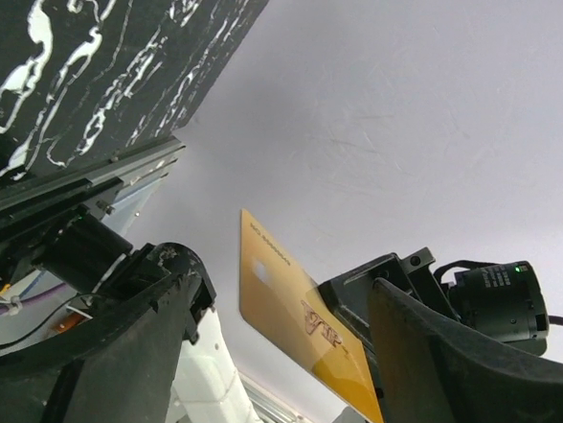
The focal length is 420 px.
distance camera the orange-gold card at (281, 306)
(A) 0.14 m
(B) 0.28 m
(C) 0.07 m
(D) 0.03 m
(A)

